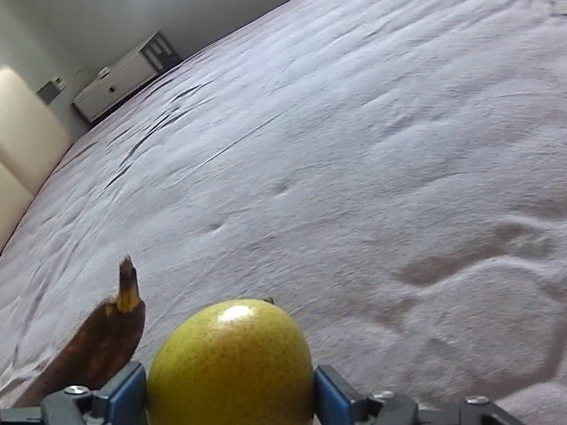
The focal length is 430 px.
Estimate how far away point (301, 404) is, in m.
0.123
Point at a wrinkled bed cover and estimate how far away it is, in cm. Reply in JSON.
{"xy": [446, 153], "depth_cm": 39.7}
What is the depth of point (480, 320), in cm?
27.3
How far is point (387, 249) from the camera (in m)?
0.372
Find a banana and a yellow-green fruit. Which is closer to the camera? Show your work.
Banana: pixel (107, 339), depth ~ 22.4 cm
Yellow-green fruit: pixel (231, 377), depth ~ 12.0 cm
Compare the depths: 12.0 < 22.4
Closer: yellow-green fruit
